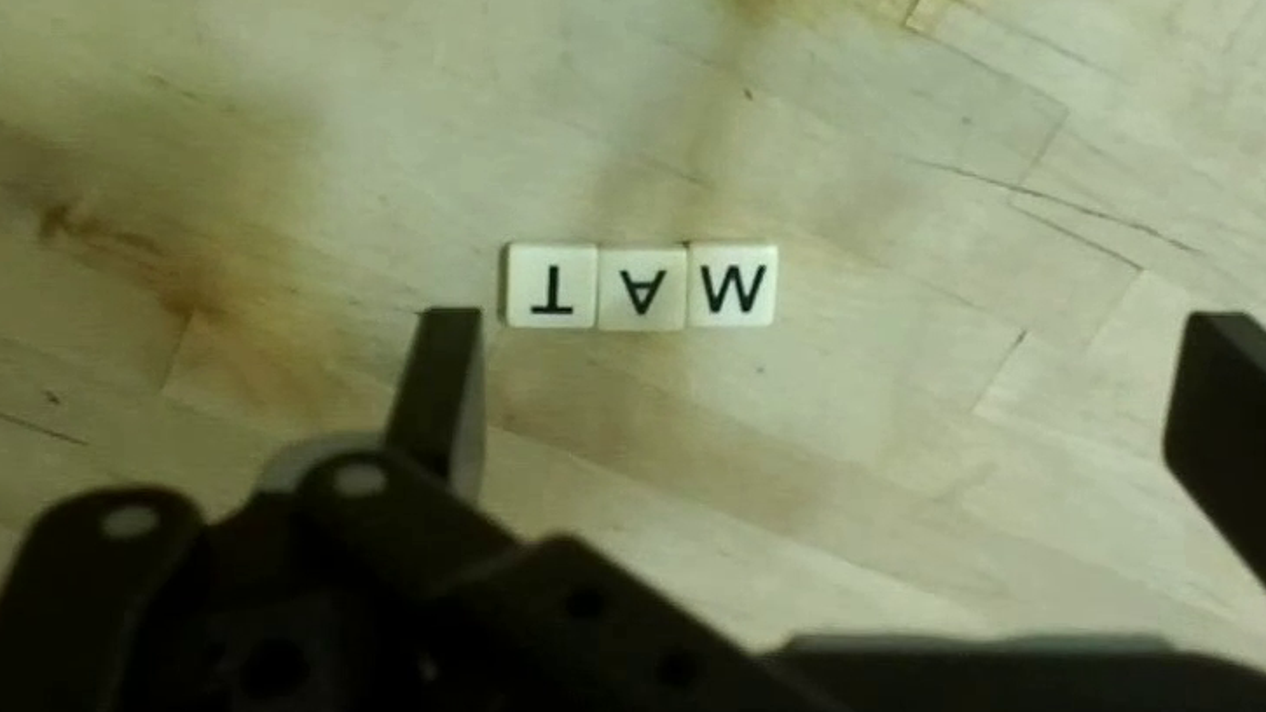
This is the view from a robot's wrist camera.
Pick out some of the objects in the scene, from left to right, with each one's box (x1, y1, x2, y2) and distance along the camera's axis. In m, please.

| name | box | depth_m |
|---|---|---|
| white letter tile | [503, 243, 599, 330] | 0.272 |
| white letter tile | [597, 246, 690, 332] | 0.273 |
| white letter tile | [688, 243, 781, 328] | 0.273 |

